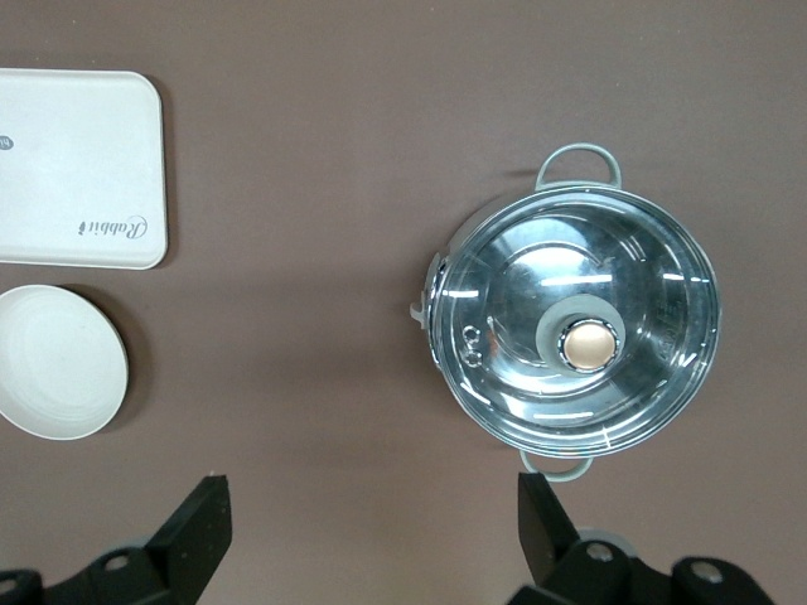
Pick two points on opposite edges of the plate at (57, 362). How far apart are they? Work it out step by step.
Physical span: about 19.4 cm
Edges: (64, 289), (64, 439)
Span in the image = 439 - 289 = 150 px
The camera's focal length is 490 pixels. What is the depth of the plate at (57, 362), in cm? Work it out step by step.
Distance = focal length * physical span / span in the image = 490 * 19.4 / 150 = 63.4 cm
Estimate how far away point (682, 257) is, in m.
0.415
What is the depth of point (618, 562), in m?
0.100
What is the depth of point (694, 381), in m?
0.421
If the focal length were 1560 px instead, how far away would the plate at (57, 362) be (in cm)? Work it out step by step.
Distance = focal length * physical span / span in the image = 1560 * 19.4 / 150 = 201.8 cm
